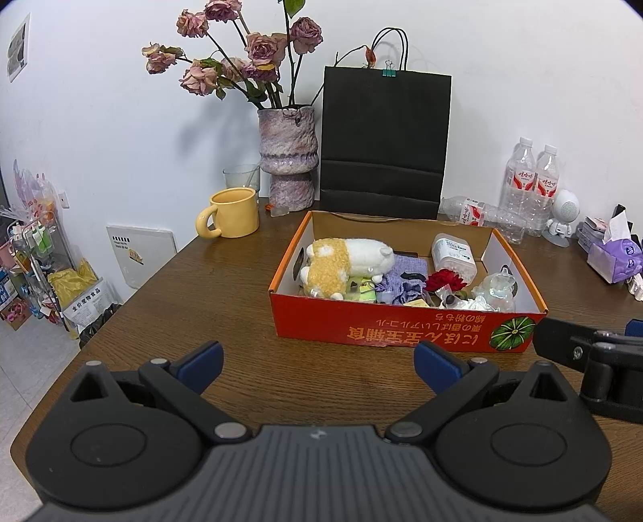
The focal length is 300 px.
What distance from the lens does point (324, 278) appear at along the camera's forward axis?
36.6cm

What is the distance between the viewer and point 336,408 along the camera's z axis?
0.917 feet

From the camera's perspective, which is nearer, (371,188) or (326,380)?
(326,380)

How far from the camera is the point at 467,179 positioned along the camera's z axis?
0.638 meters

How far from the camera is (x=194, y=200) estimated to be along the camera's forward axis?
87.9 cm

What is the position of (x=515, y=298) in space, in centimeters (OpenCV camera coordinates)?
(27.4, 4.1, 35.5)

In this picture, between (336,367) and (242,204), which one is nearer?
(336,367)

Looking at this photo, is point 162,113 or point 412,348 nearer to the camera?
point 412,348

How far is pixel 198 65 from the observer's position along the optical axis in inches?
16.84

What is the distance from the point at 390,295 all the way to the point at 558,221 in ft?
1.793

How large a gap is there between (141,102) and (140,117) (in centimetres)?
5.0

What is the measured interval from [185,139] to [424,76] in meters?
0.675

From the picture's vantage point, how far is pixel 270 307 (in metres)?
0.410

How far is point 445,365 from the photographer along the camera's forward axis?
10.9 cm

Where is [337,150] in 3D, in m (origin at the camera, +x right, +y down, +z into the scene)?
(0.036, -0.241, 0.577)

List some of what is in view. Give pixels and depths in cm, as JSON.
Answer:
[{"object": "orange cardboard box", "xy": [386, 327], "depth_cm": 32.1}, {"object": "black paper bag", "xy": [384, 139], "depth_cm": 54.5}, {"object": "red flower", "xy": [444, 279], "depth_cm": 39.5}, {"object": "white lidded jar", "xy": [454, 255], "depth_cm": 42.6}, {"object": "purple cloth", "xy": [406, 269], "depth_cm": 47.2}, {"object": "yellow mug", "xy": [231, 213], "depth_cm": 55.8}]

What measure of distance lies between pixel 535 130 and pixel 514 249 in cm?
29.9

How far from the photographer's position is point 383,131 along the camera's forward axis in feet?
1.762
